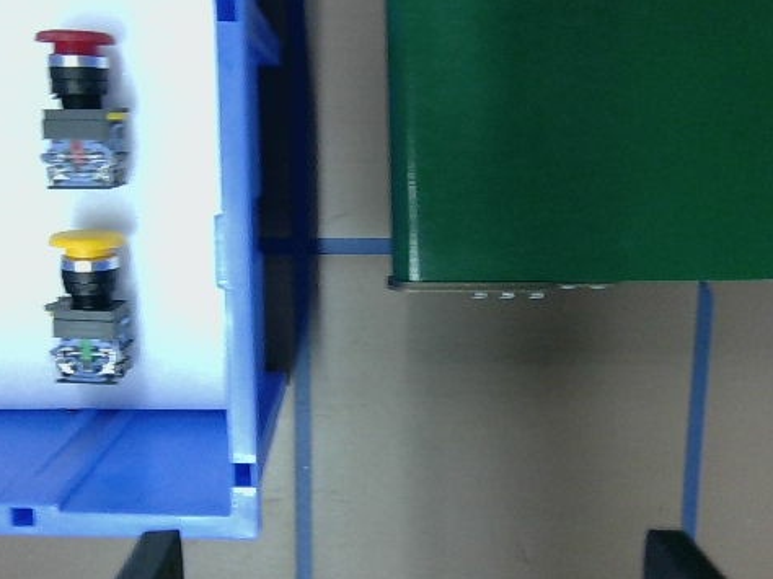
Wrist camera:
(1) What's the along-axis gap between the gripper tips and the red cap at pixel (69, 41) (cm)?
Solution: The red cap at pixel (69, 41) is 22.1 cm ahead.
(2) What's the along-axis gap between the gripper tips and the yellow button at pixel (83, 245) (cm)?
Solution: The yellow button at pixel (83, 245) is 23.0 cm ahead.
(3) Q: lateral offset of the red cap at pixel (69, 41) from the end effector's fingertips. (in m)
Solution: 0.155 m left, approximately.
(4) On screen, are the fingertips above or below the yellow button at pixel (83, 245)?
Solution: In the picture, the fingertips are below the yellow button at pixel (83, 245).
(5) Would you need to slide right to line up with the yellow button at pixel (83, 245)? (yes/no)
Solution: No
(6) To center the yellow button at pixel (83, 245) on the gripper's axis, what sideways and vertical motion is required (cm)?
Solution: The in-plane displacement from the gripper axis to the yellow button at pixel (83, 245) amounts to 15.5 cm left and 4.6 cm up.
